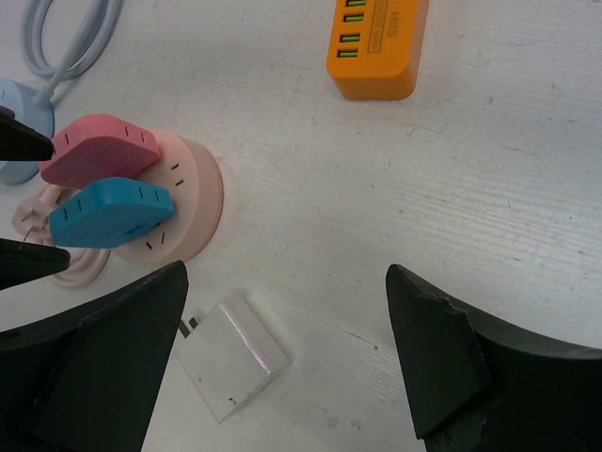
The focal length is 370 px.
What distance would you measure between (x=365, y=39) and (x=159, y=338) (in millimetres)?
190

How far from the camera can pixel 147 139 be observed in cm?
24.6

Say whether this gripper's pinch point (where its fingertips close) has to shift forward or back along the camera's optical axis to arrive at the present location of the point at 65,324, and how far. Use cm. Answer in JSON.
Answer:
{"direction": "back", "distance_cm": 6.6}

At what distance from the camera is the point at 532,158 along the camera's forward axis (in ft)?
0.649

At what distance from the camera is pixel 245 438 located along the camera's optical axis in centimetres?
25.1

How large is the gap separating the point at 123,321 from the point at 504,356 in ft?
0.293

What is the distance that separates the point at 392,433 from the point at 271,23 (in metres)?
0.290

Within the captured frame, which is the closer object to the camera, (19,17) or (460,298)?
(460,298)

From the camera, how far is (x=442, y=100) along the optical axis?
0.720 ft

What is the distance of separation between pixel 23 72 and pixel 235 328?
382 mm

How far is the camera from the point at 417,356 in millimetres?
112

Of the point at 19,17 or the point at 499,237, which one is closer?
the point at 499,237

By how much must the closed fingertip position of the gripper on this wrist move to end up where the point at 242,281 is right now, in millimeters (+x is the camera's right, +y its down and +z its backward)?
(-36, 19, -113)

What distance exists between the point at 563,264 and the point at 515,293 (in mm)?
27

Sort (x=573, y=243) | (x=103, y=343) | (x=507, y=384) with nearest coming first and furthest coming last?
(x=507, y=384), (x=103, y=343), (x=573, y=243)

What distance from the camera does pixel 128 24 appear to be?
0.334 m

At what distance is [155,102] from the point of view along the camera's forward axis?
0.312 metres

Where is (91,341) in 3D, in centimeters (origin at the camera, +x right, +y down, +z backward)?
(-4.7, 2.5, -8.2)

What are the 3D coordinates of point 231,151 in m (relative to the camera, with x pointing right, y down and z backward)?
(-0.052, -0.060, -0.276)

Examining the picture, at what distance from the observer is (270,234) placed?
25.7cm

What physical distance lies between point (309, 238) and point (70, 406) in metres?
0.181

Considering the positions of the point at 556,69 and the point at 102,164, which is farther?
the point at 102,164

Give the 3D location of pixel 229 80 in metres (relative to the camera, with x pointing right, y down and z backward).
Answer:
(-0.055, -0.116, -0.283)

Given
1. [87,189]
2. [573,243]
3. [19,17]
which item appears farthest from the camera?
[19,17]

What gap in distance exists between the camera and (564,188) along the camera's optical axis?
0.626 feet

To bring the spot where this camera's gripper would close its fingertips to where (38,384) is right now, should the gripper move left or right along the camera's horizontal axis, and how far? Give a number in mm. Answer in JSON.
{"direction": "left", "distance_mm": 41}

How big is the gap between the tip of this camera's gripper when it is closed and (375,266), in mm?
93
